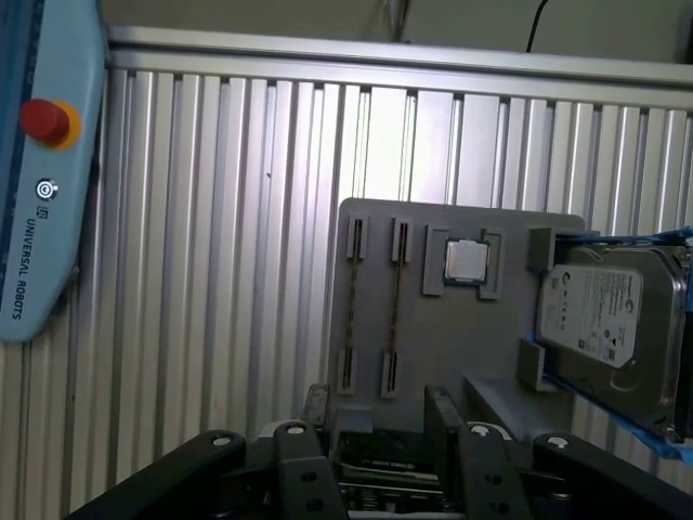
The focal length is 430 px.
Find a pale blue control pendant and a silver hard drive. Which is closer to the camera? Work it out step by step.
Pale blue control pendant: at (50, 217), depth ≈ 32.4 cm
Silver hard drive: at (607, 313), depth ≈ 26.4 cm
Compare the depths: 26.4 < 32.4
Answer: silver hard drive
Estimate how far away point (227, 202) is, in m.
0.363
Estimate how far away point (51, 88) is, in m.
0.319
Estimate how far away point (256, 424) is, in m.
0.368
